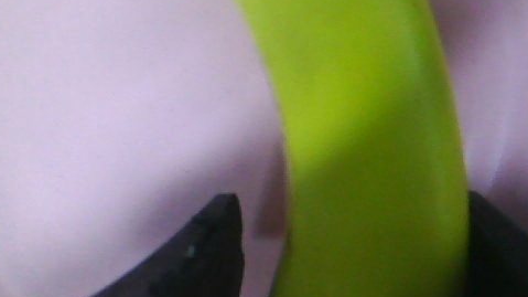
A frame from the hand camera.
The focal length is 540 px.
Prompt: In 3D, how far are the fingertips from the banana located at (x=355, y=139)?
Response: It measures 1.4in.

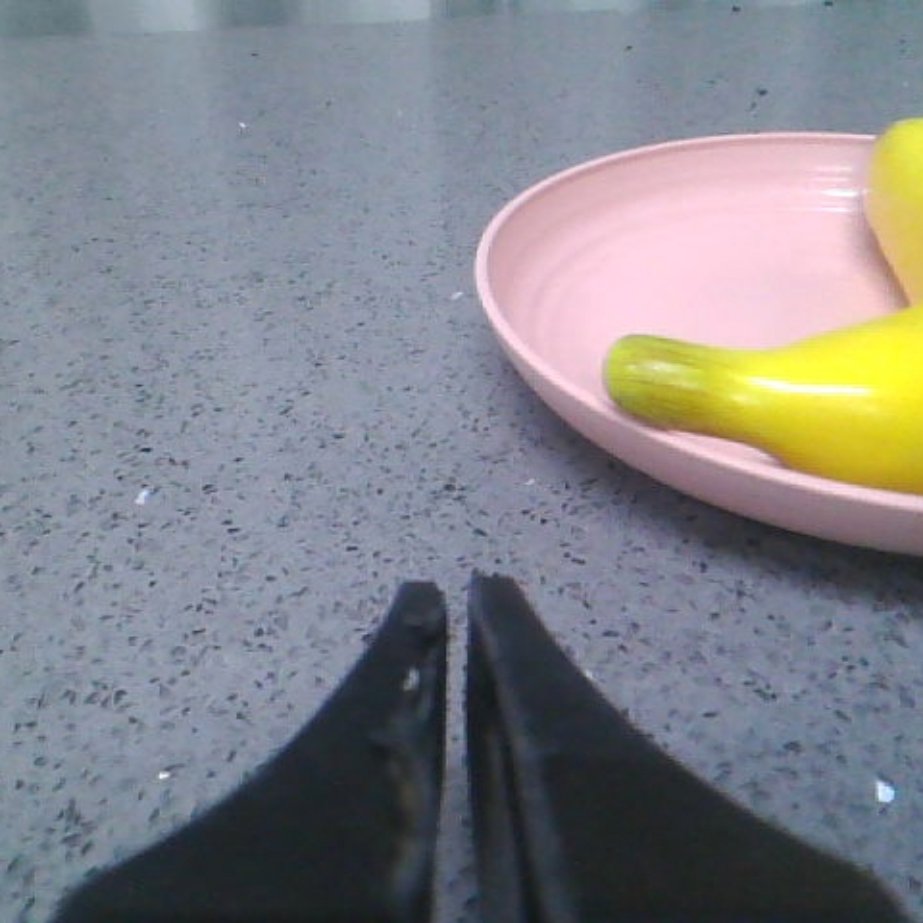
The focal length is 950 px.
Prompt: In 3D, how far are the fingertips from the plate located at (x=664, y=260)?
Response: It measures 8.3in.

